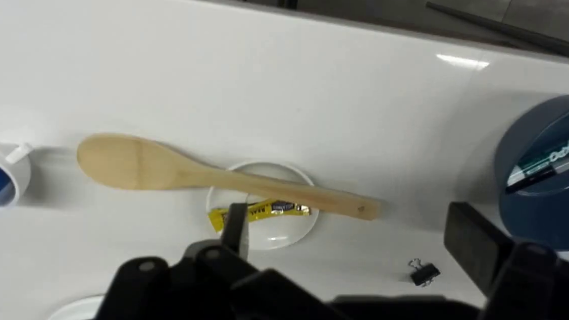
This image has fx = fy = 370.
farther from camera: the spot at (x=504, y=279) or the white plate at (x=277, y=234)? The white plate at (x=277, y=234).
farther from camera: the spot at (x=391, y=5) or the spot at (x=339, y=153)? The spot at (x=391, y=5).
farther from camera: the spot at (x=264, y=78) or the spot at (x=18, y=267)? The spot at (x=18, y=267).
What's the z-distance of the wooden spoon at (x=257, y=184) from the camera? 0.364 m.
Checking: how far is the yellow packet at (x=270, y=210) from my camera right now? 0.394 m.
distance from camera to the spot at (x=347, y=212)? 0.385 m.
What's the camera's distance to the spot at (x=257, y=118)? 0.361 m.
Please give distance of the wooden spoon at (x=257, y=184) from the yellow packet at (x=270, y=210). 0.044 m.
